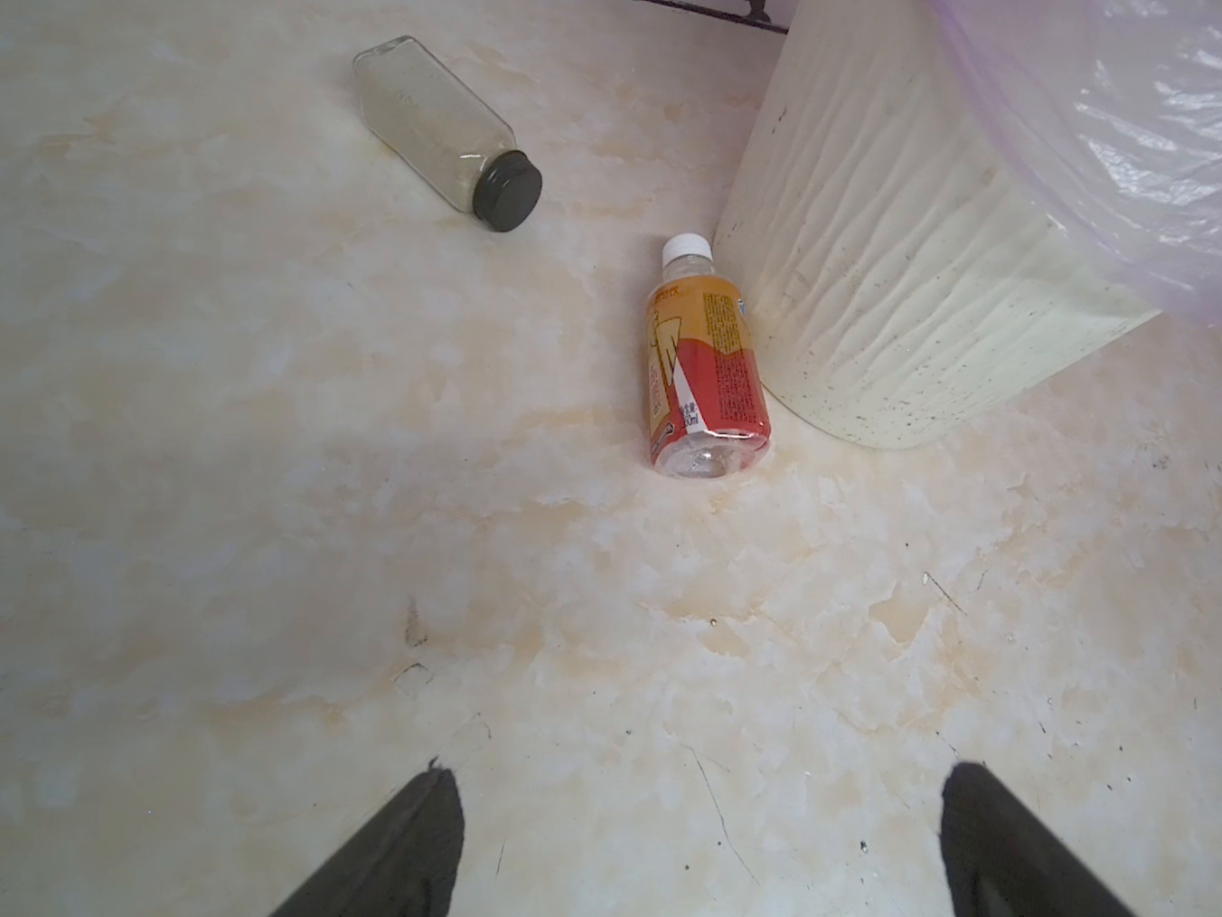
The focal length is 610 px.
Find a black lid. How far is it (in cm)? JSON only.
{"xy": [508, 189], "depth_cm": 33.8}
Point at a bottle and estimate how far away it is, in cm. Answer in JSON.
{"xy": [429, 118], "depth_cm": 33.0}
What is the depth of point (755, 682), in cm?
30.7
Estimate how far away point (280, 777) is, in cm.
23.4
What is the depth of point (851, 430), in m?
0.374
